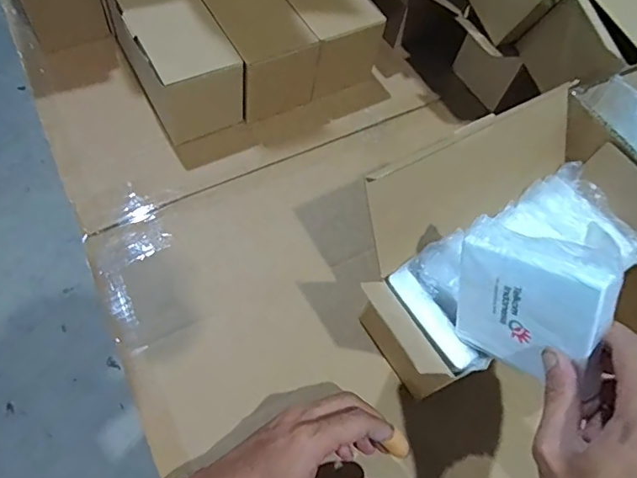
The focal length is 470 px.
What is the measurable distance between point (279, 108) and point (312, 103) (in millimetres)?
46

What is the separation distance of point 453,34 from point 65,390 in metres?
1.11

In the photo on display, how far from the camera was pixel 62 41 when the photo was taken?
59.3 cm

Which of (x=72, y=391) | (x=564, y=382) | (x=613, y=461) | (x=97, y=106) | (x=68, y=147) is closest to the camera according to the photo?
(x=613, y=461)

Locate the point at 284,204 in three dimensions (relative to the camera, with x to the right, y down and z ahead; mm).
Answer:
(-39, -40, 527)

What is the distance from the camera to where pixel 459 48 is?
0.64 m

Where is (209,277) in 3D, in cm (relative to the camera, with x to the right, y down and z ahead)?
(-11.2, 3.9, 47.6)

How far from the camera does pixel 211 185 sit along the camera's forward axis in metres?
0.53

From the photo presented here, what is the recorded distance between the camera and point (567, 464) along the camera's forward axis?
0.27 m

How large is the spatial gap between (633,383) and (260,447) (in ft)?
0.78

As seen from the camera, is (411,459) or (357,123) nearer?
(411,459)

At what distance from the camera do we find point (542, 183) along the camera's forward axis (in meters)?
0.44

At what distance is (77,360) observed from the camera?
44.41 inches

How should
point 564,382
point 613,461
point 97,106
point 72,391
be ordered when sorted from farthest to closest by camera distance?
point 72,391, point 97,106, point 564,382, point 613,461

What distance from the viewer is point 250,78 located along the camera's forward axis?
512 mm

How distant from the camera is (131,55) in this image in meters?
0.62

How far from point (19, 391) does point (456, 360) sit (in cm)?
111.4

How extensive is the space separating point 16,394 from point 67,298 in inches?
9.77

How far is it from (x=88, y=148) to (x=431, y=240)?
15.33 inches

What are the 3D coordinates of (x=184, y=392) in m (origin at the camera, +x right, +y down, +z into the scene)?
(-0.122, 0.138, 0.427)

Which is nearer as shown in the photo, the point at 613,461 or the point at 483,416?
the point at 613,461

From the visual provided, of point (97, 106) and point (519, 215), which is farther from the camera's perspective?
point (97, 106)

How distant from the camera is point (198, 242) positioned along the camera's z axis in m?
0.49
